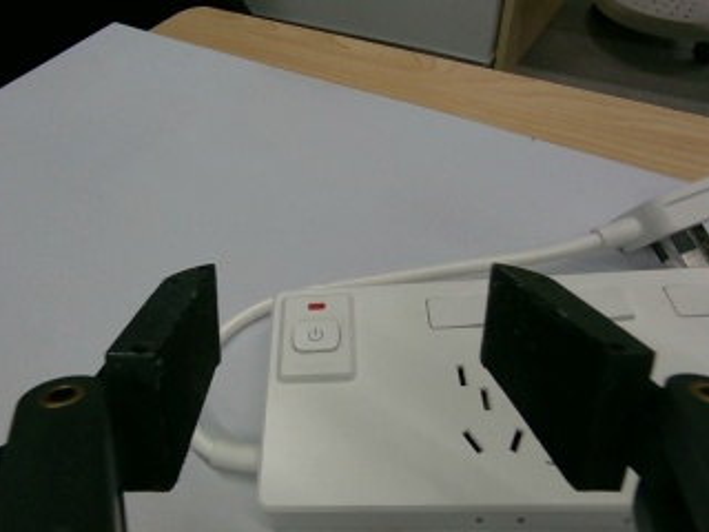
Prompt: How far does the camera sit from the worktop located at (116, 189), in inches? Spell it out.
Response: eleven inches

Prompt: Which is nearer in depth, pixel (656, 100) or pixel (628, 349)?
Response: pixel (628, 349)

Prompt: Please give distance of pixel (286, 258) from the worktop located at (116, 189). Answer in inches. Spell it out.
Response: five inches

Prompt: Compute the norm of the vector from pixel (621, 433) to pixel (182, 138). Answer in inches. Spell it out.
Response: twelve inches

Prompt: How far off is pixel (621, 433) from whoever took this picture, in inches? Spell it out.
Response: three inches

Prompt: what is distance of pixel (286, 258) to the camera
Answer in inches. Spell it out.
Response: ten inches

Prompt: How far away from the viewer does pixel (506, 402) sit, in inches? Spell it out.
Response: seven inches

